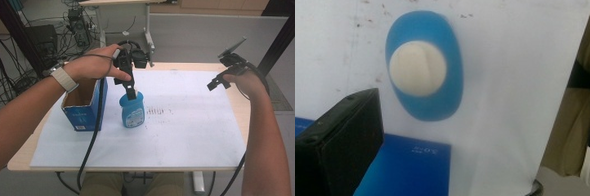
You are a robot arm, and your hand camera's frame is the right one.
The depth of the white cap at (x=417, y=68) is 12.5cm.
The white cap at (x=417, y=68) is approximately 3.1cm in width.
